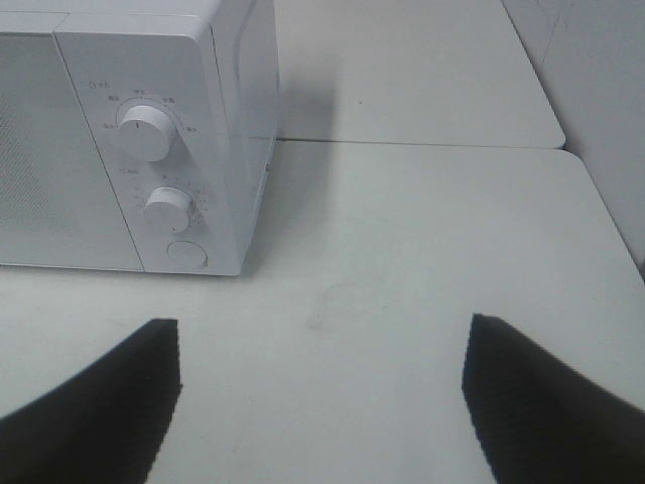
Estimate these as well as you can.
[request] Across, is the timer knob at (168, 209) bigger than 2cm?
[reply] yes
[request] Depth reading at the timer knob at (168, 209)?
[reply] 40.5cm
